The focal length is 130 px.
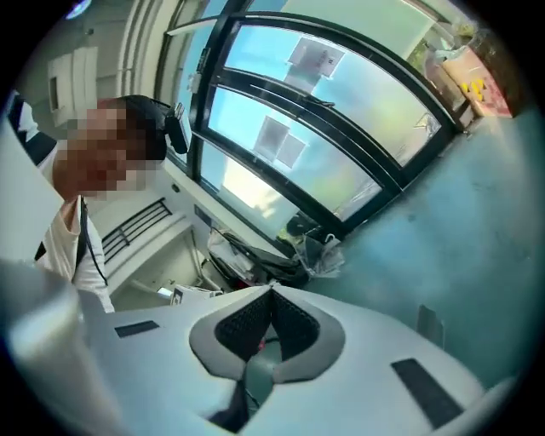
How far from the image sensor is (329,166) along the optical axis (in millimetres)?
1231

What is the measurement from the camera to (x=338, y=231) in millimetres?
1537

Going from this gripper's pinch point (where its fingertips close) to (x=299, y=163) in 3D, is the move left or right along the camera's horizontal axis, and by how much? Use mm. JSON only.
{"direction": "right", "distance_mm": 302}

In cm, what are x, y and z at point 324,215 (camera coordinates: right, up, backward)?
(64.8, 4.8, -154.3)

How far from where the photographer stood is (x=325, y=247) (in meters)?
1.626

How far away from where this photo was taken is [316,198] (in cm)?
150.5

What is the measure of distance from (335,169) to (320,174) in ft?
0.560

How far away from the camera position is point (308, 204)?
156.3 cm

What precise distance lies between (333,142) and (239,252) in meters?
1.910

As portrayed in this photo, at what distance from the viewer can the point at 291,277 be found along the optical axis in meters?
1.715

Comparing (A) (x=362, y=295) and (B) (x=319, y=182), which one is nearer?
(A) (x=362, y=295)

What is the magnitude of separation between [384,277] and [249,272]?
1738 mm

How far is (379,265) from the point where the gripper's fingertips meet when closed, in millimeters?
1085

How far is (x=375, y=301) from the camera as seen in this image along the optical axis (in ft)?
1.994

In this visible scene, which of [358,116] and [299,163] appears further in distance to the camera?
[299,163]

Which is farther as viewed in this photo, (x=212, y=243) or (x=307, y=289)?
(x=212, y=243)

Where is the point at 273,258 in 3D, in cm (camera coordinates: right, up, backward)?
(0.7, -56.2, -180.7)

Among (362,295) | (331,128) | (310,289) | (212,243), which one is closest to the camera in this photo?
(362,295)

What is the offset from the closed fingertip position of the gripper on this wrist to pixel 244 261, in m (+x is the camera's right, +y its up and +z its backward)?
(-0.434, -0.601, -1.796)

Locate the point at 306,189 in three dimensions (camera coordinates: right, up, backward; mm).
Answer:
(398, 366, -1502)

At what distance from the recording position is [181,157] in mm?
2293

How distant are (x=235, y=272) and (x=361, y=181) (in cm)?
210.1

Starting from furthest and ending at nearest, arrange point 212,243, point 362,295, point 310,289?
point 212,243 → point 310,289 → point 362,295

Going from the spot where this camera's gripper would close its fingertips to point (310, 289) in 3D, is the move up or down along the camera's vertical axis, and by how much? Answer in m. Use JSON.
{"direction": "down", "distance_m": 0.786}

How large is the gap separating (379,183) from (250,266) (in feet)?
6.430

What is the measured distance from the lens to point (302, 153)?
4.244ft

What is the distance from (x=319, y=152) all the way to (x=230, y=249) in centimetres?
185.0
